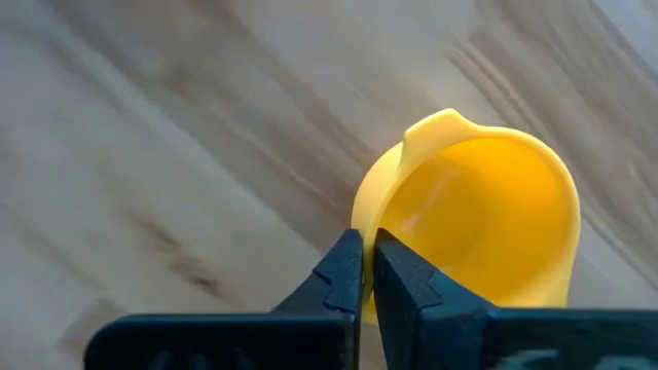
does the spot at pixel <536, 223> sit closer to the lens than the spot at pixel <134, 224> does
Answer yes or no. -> Yes.
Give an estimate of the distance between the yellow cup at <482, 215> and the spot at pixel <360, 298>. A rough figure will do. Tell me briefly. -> That's roughly 4 in.
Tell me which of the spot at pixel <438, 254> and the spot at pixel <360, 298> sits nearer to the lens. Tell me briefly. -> the spot at pixel <360, 298>
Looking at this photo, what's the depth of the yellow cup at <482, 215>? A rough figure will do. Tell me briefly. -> The depth is 6 in.
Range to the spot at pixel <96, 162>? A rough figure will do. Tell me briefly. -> About 6 in from the camera.
